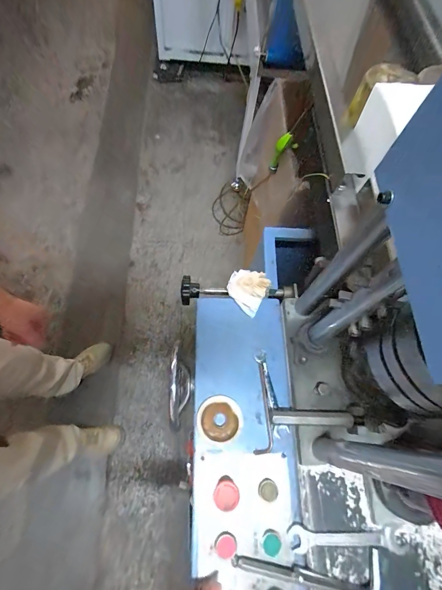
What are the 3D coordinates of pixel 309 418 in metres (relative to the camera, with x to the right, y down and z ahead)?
(0.137, 0.191, 0.460)

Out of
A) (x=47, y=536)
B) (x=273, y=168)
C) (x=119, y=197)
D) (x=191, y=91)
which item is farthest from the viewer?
(x=191, y=91)

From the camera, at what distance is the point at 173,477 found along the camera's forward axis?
106.8 cm

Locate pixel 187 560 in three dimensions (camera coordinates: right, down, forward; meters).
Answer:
(-0.114, 0.896, 1.006)

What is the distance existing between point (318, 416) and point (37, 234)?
4.793 feet

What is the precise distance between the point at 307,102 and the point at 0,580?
163.2 centimetres

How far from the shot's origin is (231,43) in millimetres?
1615

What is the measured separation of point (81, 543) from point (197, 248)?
126.5 centimetres

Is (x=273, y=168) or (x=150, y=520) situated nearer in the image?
(x=273, y=168)

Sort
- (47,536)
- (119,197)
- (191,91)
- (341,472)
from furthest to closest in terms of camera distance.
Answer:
(191,91), (119,197), (47,536), (341,472)

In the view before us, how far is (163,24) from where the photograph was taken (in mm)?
1790

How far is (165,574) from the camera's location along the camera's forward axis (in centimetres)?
100.2

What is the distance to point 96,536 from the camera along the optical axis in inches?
41.63

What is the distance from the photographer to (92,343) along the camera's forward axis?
1.299 metres

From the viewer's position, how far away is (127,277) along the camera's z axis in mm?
1484

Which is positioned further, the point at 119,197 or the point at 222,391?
the point at 119,197

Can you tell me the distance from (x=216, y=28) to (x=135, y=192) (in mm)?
996

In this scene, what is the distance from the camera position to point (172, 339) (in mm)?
1298

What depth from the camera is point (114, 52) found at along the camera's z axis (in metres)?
1.986

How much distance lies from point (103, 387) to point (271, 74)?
1.283m

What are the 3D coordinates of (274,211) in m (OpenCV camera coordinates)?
(0.179, -0.280, 0.996)

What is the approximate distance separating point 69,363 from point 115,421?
0.284m

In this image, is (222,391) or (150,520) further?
(150,520)
